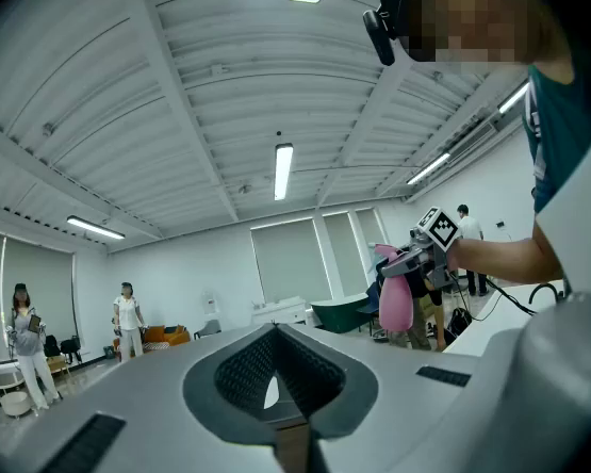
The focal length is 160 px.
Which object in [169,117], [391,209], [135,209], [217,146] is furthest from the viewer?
[391,209]

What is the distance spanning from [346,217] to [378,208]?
1198 mm

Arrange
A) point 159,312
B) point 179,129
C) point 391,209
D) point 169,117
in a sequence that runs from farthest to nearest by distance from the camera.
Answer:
point 391,209
point 159,312
point 179,129
point 169,117

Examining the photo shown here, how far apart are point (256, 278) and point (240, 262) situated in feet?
1.875

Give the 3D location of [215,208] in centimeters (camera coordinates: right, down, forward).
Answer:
(-178.8, -65.1, 333.8)

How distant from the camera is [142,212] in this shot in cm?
246.0

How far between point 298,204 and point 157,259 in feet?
13.554

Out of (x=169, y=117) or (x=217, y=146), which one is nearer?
(x=169, y=117)

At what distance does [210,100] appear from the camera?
1.230 metres

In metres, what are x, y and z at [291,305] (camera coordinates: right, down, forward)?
(-0.078, 1.455, 3.220)

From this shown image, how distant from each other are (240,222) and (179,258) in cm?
189.7

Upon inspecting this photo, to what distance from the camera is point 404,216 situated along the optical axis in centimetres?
501.5

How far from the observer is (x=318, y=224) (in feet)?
14.613

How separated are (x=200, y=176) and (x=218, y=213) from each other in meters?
1.491

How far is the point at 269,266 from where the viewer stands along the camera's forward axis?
3.996m

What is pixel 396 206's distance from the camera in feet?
16.629

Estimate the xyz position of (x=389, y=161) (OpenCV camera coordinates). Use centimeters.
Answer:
(211.2, -168.8, 319.7)

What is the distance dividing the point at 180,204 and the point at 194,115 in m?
2.011

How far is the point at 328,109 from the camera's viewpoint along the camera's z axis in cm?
173.9

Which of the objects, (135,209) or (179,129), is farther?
(135,209)

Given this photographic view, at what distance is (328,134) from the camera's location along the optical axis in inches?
86.30

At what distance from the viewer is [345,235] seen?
457.9 centimetres

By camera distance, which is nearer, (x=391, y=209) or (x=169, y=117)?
(x=169, y=117)
